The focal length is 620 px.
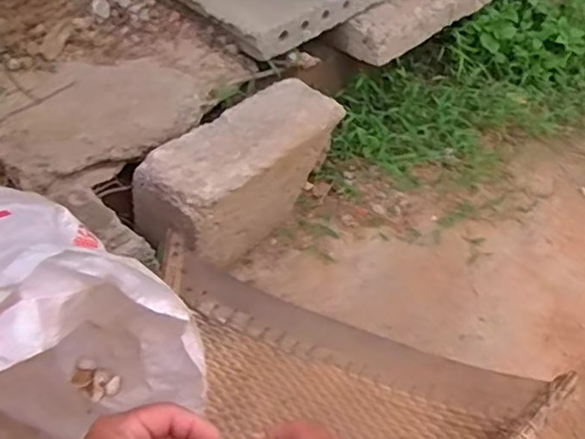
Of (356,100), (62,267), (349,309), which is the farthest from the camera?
(356,100)

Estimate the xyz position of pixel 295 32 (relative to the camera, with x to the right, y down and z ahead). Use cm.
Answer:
(0.6, -33.5, 110.8)

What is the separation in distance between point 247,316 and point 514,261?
1.802ft

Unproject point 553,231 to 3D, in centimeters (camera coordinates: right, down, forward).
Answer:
(50.8, 2.4, 116.1)

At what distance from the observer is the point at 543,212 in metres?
1.19

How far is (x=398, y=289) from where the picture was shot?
3.474 feet

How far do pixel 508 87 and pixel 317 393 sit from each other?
0.94 m

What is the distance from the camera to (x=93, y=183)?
942mm

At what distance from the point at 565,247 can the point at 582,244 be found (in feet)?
0.12

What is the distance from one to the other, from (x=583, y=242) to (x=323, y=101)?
568 mm

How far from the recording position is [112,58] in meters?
1.08

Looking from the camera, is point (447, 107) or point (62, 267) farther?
point (447, 107)

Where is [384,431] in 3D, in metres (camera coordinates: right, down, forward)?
(0.111, 0.255, 0.737)

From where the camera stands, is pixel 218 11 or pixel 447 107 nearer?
pixel 218 11

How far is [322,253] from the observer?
109.8cm

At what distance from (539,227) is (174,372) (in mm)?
855

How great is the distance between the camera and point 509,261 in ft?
3.61

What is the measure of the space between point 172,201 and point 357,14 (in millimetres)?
568

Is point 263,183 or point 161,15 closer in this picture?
point 263,183

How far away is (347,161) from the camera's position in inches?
47.94

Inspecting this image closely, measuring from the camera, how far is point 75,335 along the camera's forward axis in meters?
0.58

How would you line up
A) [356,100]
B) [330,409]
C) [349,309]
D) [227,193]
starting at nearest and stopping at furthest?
[330,409] → [227,193] → [349,309] → [356,100]

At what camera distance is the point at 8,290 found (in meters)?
0.44
